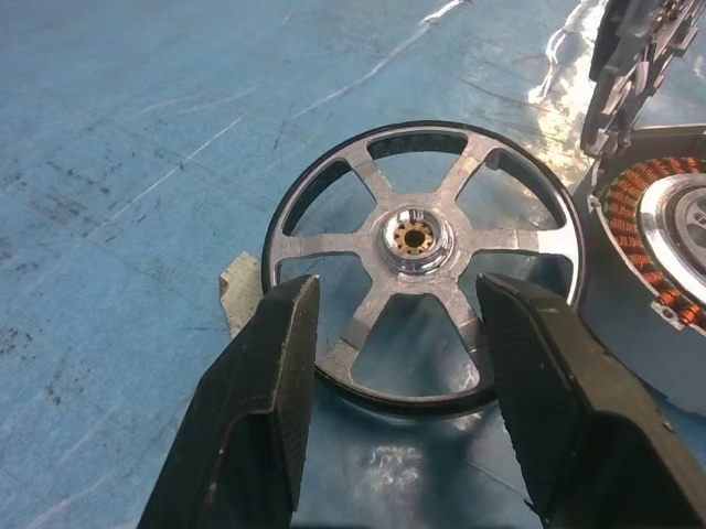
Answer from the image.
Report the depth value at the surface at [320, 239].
135 mm
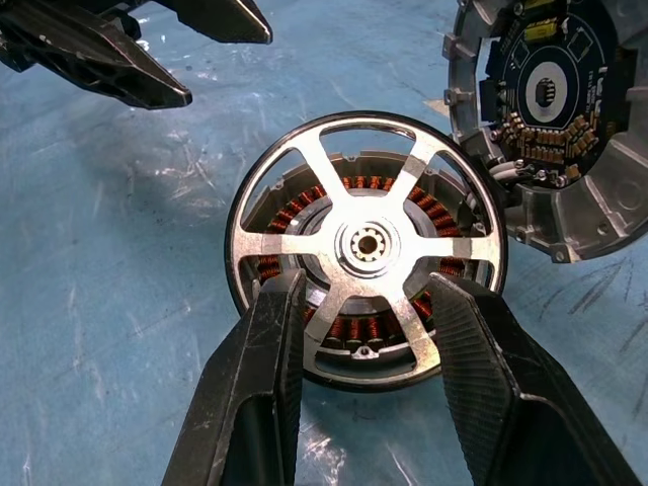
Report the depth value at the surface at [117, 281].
194 mm
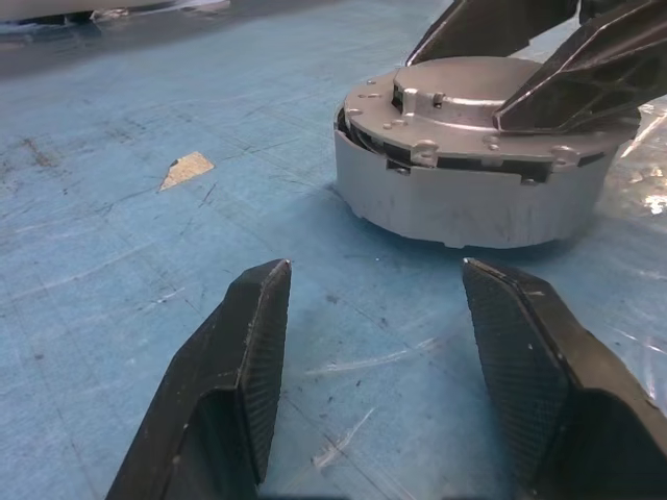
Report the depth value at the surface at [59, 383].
107 mm
